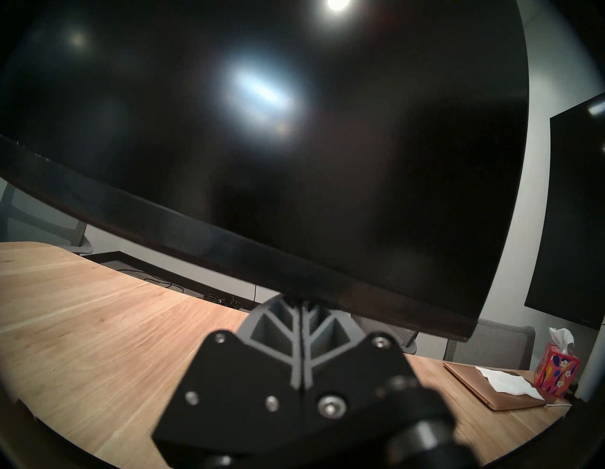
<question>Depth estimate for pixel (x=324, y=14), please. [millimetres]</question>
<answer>89</answer>
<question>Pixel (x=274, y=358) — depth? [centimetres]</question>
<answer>6.8</answer>
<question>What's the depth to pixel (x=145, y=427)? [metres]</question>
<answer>0.169</answer>
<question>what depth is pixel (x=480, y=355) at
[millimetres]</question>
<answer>627</answer>
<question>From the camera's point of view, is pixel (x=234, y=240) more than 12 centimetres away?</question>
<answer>Nope</answer>
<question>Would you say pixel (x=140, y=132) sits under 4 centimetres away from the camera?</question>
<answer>Nope</answer>
